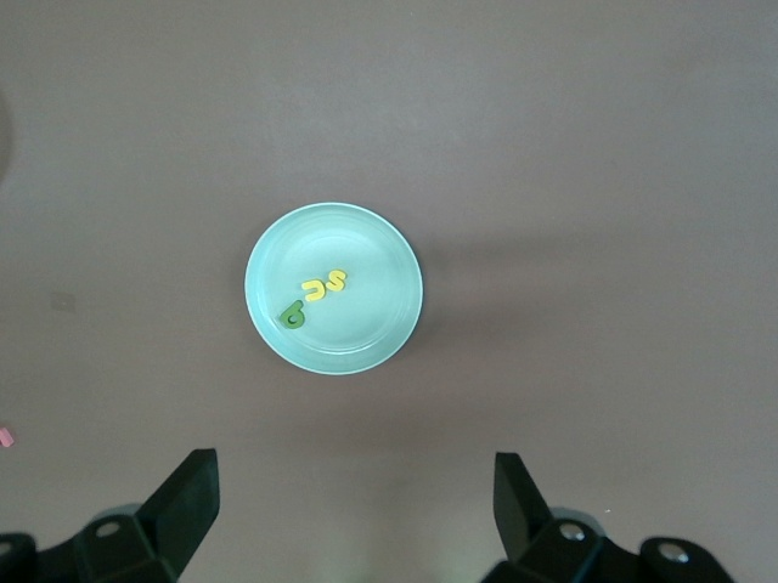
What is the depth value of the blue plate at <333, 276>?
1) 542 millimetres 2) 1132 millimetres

1

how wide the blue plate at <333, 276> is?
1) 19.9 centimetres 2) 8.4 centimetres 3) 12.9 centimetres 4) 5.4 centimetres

1

